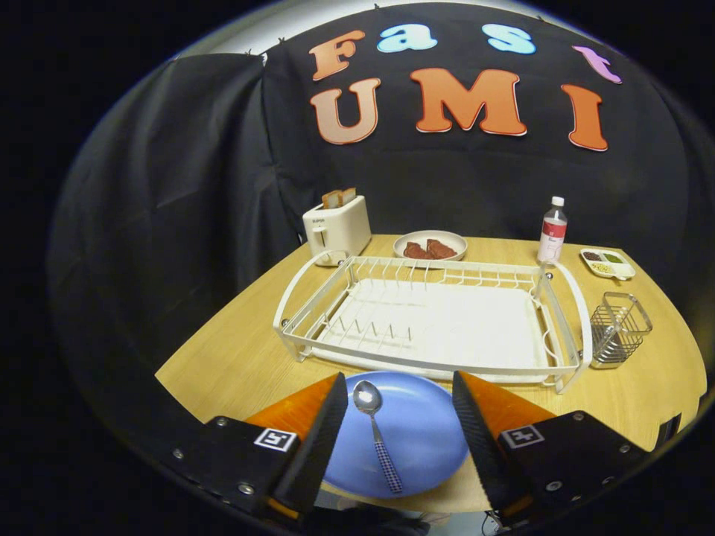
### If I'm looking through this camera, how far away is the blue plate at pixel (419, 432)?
~19.9 centimetres

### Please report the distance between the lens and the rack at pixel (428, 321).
~38.7 centimetres

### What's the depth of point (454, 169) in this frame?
~66.8 centimetres

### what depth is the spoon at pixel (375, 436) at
~20.6 centimetres

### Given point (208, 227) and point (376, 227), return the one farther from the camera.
point (376, 227)

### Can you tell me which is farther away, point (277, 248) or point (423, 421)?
point (277, 248)

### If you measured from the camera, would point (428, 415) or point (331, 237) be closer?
point (428, 415)

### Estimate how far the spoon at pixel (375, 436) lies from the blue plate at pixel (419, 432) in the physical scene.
~4.9 centimetres

